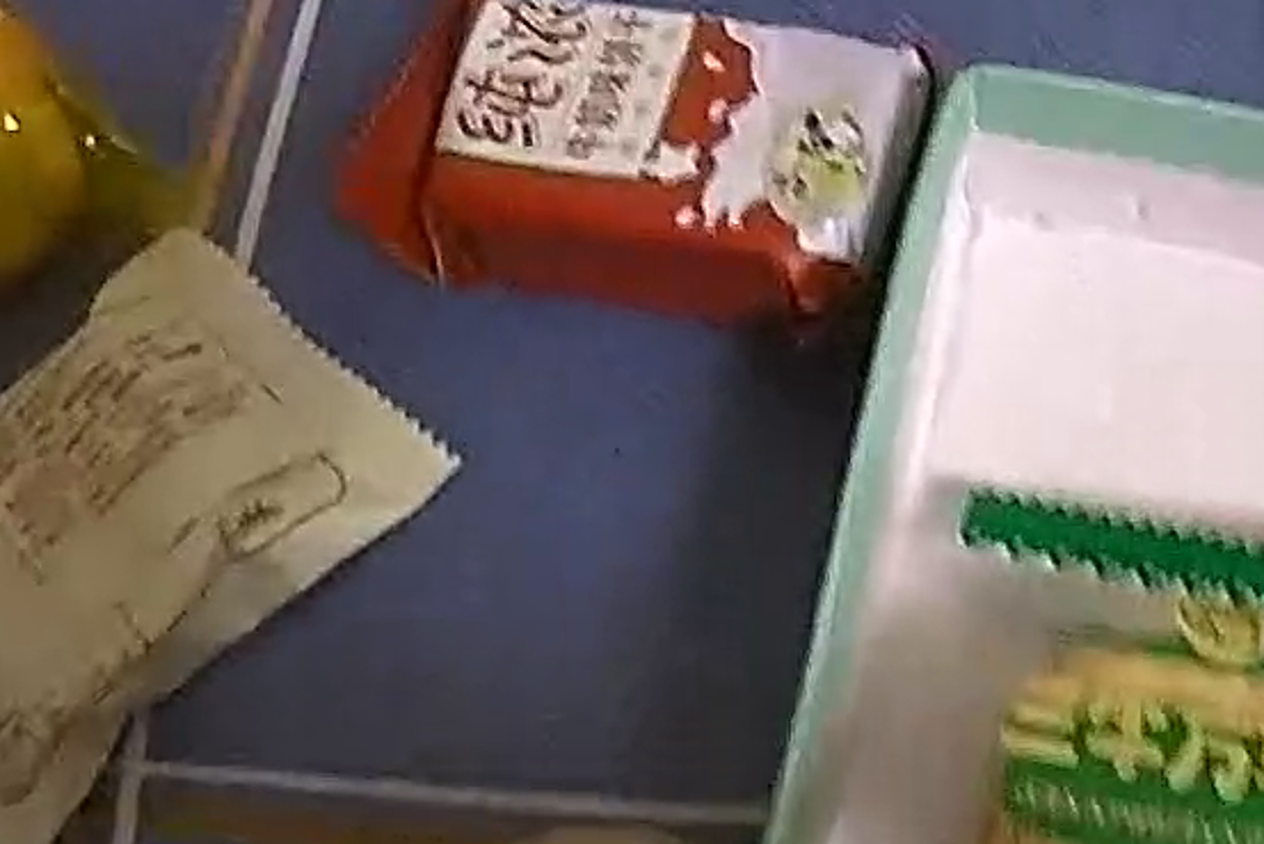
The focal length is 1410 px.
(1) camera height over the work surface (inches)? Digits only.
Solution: 6.9
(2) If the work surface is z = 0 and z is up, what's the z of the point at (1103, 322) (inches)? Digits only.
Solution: 0.0
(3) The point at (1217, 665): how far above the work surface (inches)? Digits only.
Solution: 0.9
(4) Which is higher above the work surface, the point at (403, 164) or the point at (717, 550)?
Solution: point at (403, 164)
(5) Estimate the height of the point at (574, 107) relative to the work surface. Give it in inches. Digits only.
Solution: 0.8
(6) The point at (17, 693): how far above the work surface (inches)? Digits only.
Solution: 0.6
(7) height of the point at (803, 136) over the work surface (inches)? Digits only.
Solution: 0.9
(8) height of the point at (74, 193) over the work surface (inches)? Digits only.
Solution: 0.6
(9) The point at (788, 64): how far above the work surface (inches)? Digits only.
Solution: 0.9
